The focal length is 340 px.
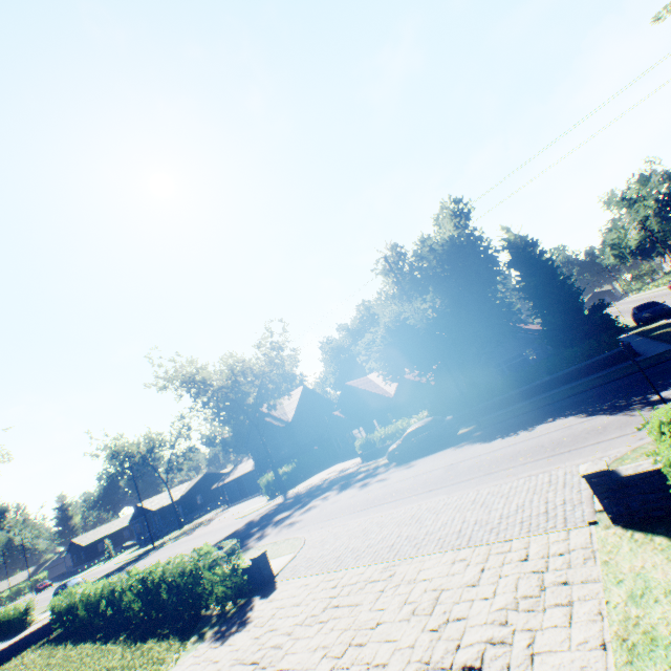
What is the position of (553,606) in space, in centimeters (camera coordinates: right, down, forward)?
(318, 396, 490)

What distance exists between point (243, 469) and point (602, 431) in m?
50.4

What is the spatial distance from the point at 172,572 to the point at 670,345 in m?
24.5

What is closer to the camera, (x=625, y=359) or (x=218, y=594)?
(x=218, y=594)

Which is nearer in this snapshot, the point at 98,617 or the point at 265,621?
the point at 265,621

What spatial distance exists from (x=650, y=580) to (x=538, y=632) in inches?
66.1

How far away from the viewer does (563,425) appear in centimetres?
1273

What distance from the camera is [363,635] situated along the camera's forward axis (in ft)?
20.6

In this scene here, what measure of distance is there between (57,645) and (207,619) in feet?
41.9

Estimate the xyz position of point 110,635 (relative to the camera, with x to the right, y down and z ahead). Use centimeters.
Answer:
(-929, 1241, 1386)

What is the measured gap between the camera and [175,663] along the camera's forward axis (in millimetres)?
8797

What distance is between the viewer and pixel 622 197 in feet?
238

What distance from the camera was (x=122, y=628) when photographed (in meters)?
14.3

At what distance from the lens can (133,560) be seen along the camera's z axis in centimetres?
4053

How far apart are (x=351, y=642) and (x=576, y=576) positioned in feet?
13.5

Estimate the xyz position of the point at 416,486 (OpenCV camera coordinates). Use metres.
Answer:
(3.39, 6.32, 13.99)

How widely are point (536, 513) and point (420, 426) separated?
1285cm

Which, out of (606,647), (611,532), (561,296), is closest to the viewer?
(606,647)

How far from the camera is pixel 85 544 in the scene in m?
69.1

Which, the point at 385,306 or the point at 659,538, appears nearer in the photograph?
the point at 659,538

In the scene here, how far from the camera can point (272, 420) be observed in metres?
45.4

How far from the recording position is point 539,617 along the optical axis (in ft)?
15.9

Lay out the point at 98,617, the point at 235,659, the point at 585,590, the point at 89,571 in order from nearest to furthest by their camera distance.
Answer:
the point at 585,590 < the point at 235,659 < the point at 98,617 < the point at 89,571
